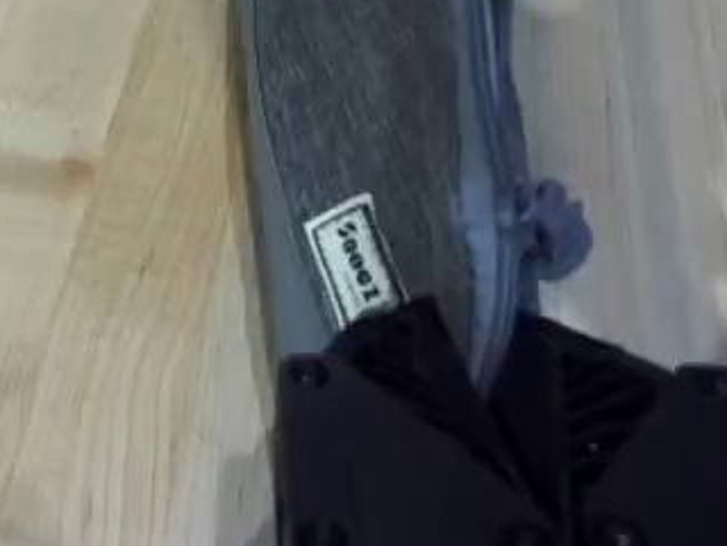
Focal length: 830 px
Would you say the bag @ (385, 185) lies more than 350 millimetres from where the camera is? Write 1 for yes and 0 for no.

0

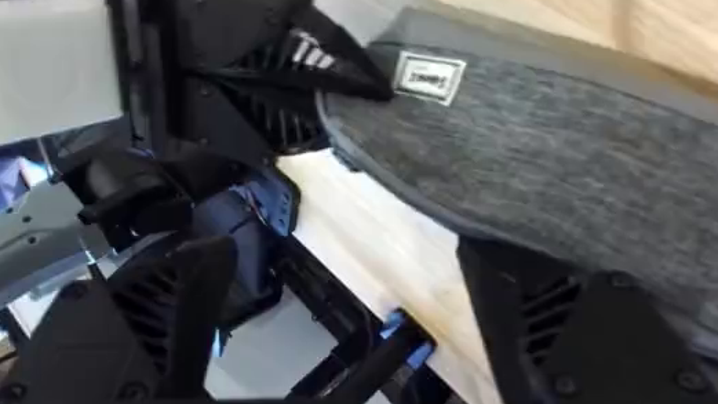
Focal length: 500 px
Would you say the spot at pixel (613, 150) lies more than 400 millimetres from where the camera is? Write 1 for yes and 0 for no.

0

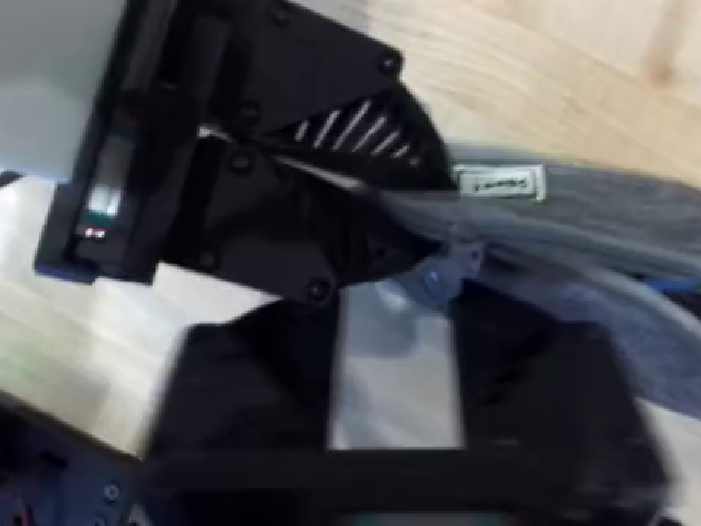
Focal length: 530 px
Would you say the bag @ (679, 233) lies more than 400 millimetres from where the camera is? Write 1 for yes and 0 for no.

0

